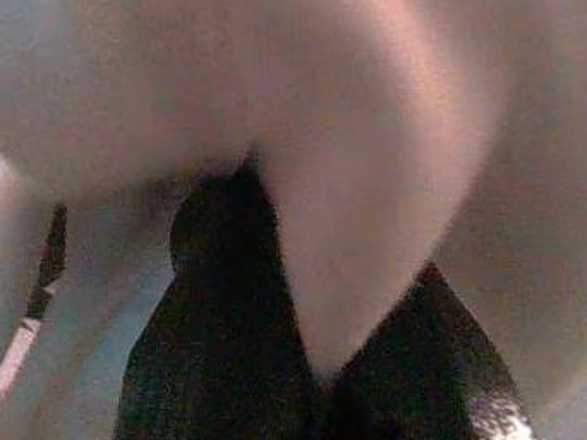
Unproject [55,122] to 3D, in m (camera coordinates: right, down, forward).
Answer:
(-0.024, -0.010, 0.067)

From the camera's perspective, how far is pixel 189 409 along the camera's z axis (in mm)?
56

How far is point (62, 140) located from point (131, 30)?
0.017 metres

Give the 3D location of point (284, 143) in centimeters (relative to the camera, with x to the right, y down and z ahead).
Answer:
(-0.1, -0.7, 6.3)

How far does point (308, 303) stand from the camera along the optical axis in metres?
0.062

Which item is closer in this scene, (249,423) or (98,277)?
(249,423)

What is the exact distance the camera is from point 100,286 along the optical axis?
0.087m

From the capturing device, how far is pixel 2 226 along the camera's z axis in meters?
0.086

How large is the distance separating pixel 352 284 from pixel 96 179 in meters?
0.031

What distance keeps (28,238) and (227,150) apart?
0.035 m

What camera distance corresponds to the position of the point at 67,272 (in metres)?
0.086

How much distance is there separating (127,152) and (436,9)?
33 millimetres

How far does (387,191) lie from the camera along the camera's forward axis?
6.0cm

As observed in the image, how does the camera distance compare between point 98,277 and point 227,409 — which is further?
point 98,277

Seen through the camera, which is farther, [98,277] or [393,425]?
[98,277]

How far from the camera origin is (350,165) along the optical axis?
0.198 feet

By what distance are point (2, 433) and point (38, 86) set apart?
5.1 cm

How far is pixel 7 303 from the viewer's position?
0.090 meters

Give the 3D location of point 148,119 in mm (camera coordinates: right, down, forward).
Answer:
(-14, -10, 65)

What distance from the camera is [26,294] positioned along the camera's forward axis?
0.298 ft

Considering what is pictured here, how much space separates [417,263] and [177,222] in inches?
0.87
